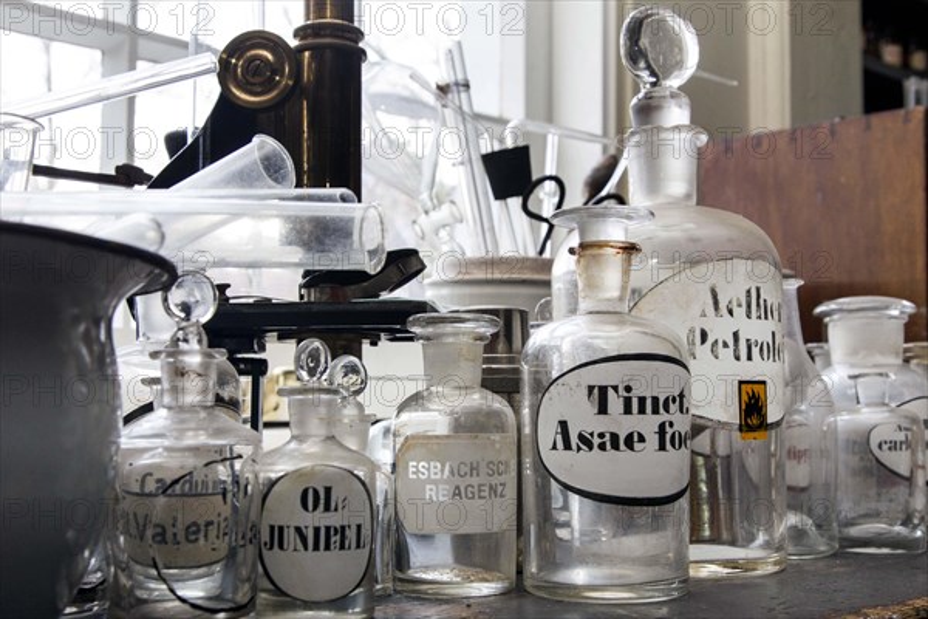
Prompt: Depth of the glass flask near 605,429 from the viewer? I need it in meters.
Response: Around 0.891 meters.

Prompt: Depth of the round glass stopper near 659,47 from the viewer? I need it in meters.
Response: Around 1.049 meters.

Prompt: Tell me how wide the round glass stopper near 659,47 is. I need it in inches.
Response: Somewhere near 1.7 inches.

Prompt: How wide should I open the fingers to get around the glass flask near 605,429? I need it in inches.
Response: roughly 3.2 inches

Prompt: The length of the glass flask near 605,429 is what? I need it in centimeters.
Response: Best guess, 18.8 centimeters.

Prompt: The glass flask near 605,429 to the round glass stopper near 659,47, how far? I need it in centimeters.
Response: About 26.1 centimeters apart.

